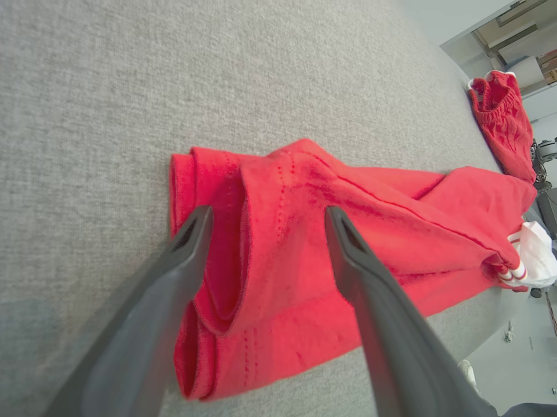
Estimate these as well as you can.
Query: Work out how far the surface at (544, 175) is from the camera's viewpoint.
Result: roughly 87.9 in
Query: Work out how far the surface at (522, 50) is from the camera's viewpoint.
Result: roughly 117.2 in
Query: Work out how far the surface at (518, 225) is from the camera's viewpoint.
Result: roughly 12.0 in
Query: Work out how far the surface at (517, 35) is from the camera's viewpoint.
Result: roughly 111.8 in
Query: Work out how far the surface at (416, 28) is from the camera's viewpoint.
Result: roughly 13.6 in
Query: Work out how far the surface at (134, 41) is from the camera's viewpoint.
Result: roughly 3.8 in
